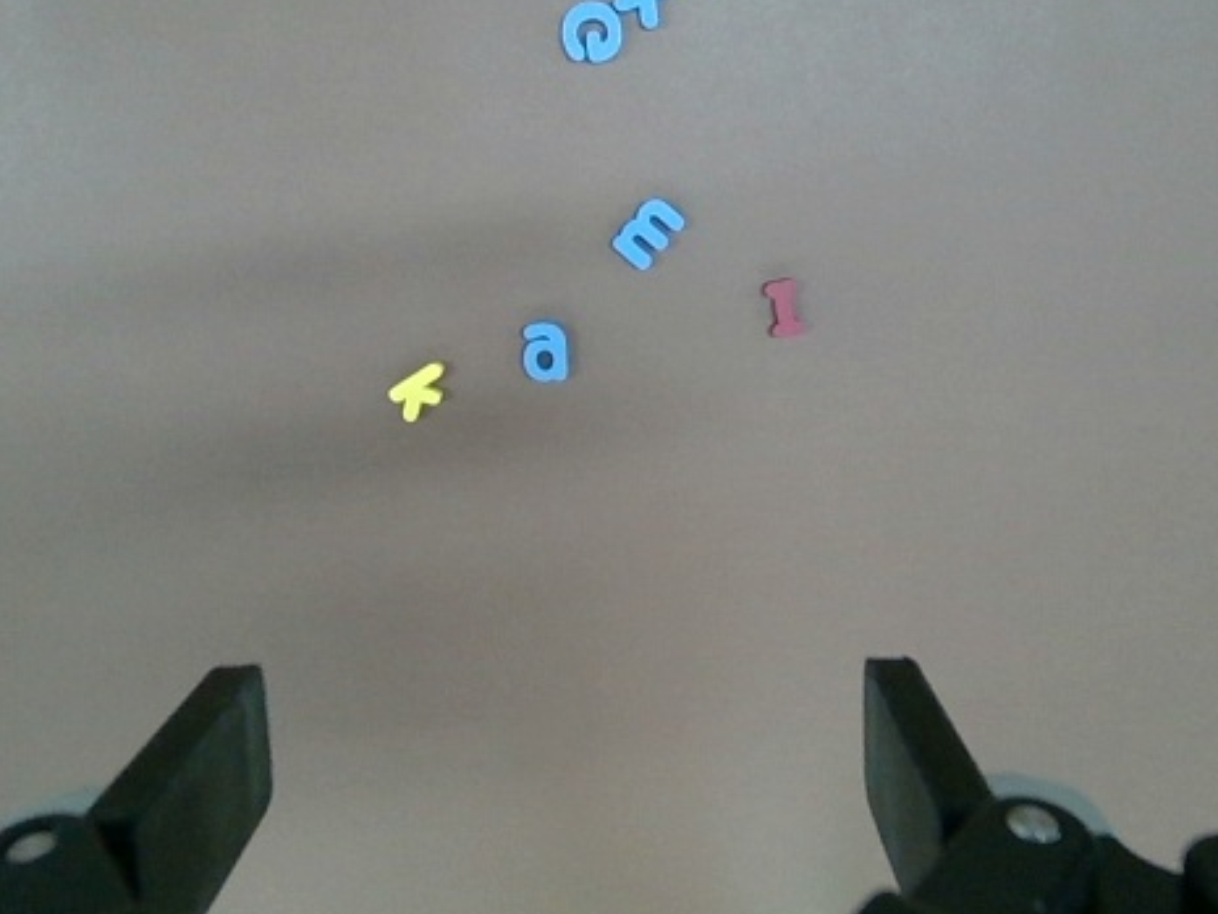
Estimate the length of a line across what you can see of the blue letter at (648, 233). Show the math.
Real span ≈ 3.7 cm
Opposite edges: (627, 257), (672, 206)
Apparent span = sqrt((672 - 627)^2 + (257 - 206)^2) = 68 px
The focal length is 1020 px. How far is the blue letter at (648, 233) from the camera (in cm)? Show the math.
Distance = focal length * real span / apparent span = 1020 * 3.7 / 68 = 55.5 cm
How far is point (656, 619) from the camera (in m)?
0.600
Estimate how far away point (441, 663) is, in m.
0.605
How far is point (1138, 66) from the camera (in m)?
0.537
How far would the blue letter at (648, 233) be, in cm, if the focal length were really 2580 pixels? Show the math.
Distance = focal length * real span / apparent span = 2580 * 3.7 / 68 = 140.4 cm
